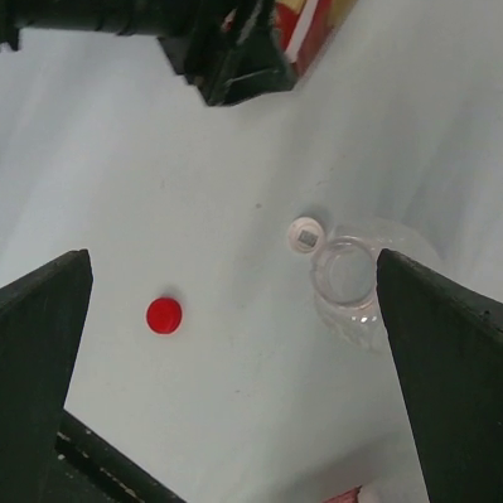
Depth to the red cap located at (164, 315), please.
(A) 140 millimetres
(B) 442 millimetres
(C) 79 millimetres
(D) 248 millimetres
B
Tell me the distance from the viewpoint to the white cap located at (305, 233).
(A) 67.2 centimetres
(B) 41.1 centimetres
B
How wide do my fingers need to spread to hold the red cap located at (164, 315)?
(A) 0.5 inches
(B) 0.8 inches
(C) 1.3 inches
C
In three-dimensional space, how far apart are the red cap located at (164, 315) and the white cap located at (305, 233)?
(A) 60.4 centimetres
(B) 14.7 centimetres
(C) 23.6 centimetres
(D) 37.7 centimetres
B
